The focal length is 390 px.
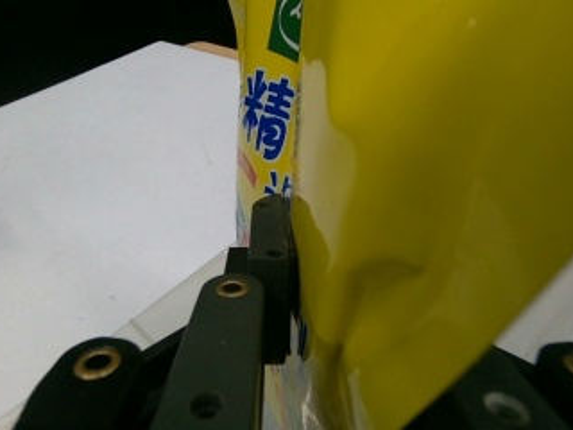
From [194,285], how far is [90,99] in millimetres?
353

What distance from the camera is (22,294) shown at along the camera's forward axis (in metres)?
0.26

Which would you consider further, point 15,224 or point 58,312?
point 15,224

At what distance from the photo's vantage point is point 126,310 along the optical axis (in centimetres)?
24.6

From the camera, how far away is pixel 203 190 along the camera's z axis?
0.33 meters

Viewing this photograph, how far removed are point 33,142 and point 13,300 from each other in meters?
0.23

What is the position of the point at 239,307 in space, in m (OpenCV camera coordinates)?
(-0.009, 0.017, 0.071)

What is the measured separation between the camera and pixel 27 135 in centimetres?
42.9

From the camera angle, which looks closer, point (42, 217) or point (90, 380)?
point (90, 380)

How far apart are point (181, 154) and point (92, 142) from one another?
0.11 meters

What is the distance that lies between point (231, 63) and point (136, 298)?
14.81 inches

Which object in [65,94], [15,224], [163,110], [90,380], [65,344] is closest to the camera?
[90,380]

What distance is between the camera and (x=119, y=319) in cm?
24.1

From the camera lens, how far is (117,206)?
0.32 metres

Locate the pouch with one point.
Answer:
(443, 180)

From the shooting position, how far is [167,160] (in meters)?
0.37

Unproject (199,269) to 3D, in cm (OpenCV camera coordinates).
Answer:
(-6.0, 3.8, 26.6)

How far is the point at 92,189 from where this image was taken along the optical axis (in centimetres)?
34.4
